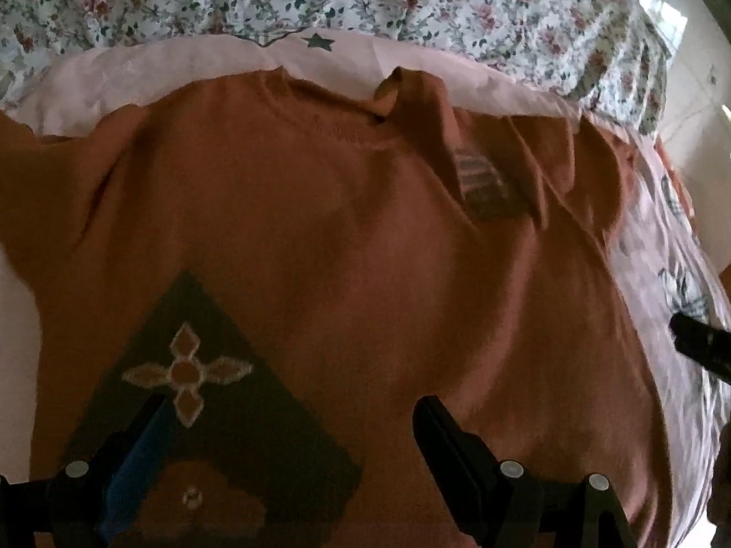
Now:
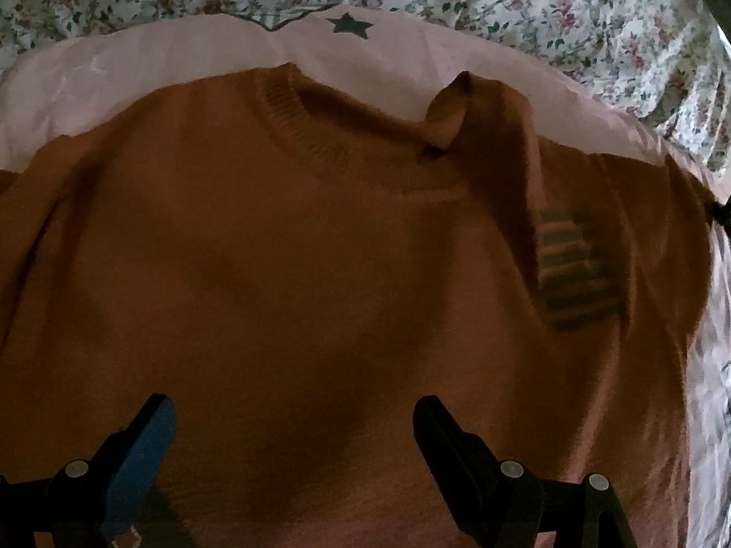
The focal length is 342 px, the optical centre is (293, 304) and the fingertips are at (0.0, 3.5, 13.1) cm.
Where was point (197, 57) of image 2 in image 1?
[211, 63]
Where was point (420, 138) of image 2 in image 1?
[369, 110]
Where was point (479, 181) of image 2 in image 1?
[411, 134]
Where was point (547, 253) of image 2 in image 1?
[464, 175]
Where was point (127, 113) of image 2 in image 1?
[172, 96]
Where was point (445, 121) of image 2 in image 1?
[385, 98]
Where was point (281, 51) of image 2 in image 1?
[271, 60]
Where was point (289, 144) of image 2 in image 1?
[285, 115]
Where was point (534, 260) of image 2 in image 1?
[456, 180]
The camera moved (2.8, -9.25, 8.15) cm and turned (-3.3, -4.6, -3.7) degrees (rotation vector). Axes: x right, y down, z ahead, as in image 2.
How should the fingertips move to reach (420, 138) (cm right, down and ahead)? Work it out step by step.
Same point in image 1: (369, 110)
Lens distortion: too large to triangulate
Estimated depth: about 18.4 cm
Right of the camera: about 7.9 cm
Down from the camera: about -10.4 cm
Offset = (right, down, depth) - fingertips = (7.9, -10.4, 18.4) - (0.0, 3.5, 13.1) = (7.9, -13.9, 5.3) cm
Would the fingertips close on that exact spot? no
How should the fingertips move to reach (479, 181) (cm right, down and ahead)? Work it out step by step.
Same point in image 1: (411, 134)
Lens distortion: too large to triangulate
Estimated depth: about 18.3 cm
Right of the camera: about 11.8 cm
Down from the camera: about -7.8 cm
Offset = (right, down, depth) - fingertips = (11.8, -7.8, 18.3) - (0.0, 3.5, 13.1) = (11.8, -11.3, 5.2) cm
Would the fingertips close on that exact spot? no
